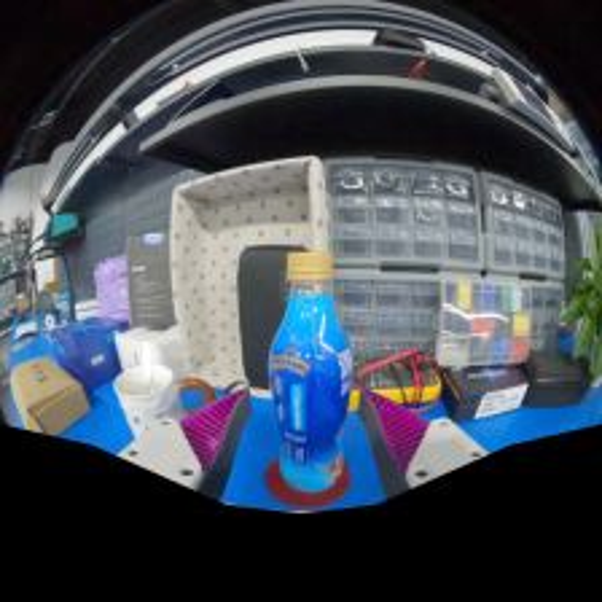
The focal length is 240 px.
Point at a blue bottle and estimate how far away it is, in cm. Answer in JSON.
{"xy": [310, 356], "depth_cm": 14.1}
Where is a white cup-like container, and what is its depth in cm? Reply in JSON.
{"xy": [143, 404], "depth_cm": 18.0}
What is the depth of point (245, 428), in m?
0.274
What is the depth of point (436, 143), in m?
0.311
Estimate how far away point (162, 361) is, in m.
0.331
